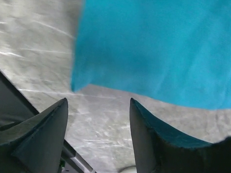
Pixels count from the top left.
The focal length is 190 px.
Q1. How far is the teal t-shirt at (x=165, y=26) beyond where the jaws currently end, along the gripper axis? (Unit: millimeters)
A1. 28 mm.

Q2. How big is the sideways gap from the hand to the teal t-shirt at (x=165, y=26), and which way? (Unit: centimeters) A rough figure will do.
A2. Right 5 cm.

